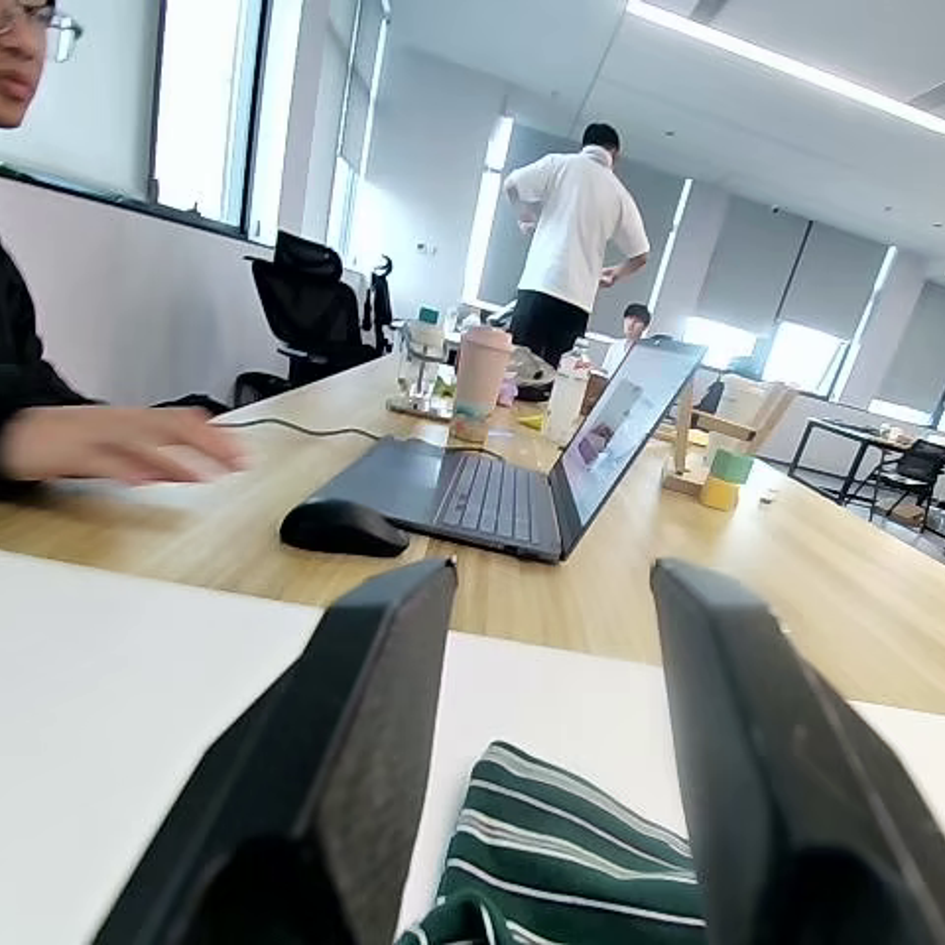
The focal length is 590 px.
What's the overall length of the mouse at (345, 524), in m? roughly 0.091 m
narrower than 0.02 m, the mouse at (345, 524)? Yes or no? no
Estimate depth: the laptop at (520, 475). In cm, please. roughly 75.4 cm
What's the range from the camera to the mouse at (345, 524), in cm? roughly 44.1 cm
